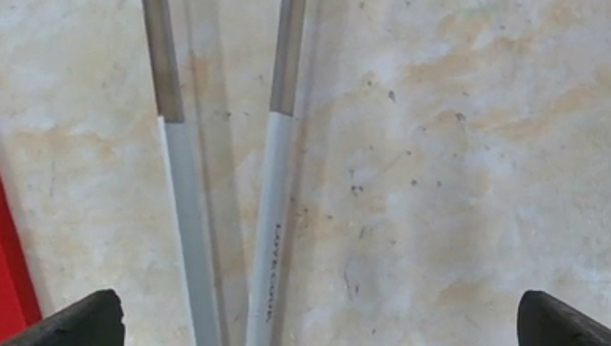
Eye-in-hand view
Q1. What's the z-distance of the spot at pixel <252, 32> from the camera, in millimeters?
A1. 301 mm.

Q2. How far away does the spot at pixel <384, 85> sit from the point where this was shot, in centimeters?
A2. 28.5 cm.

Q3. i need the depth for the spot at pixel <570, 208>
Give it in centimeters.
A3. 26.2 cm.

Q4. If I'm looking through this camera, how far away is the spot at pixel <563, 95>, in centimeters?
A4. 26.7 cm.

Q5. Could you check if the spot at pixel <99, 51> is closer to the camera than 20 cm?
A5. Nope.

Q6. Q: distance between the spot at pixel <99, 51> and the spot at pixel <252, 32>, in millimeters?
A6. 73 mm.

